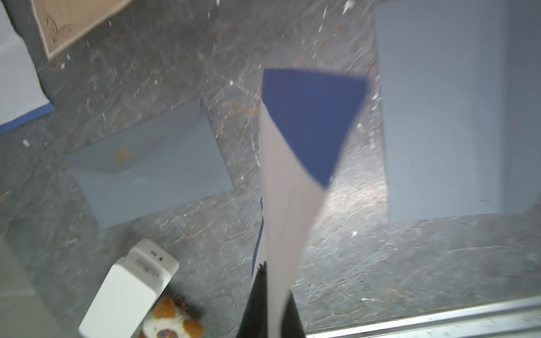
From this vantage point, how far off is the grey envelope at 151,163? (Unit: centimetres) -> 29 centimetres.
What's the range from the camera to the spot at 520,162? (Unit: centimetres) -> 22 centimetres.
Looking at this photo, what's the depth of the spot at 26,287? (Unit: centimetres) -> 43 centimetres.
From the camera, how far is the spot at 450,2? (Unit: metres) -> 0.19 metres.
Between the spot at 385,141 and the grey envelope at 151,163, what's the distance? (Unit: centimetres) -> 28 centimetres.
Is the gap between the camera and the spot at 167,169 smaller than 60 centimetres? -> Yep.
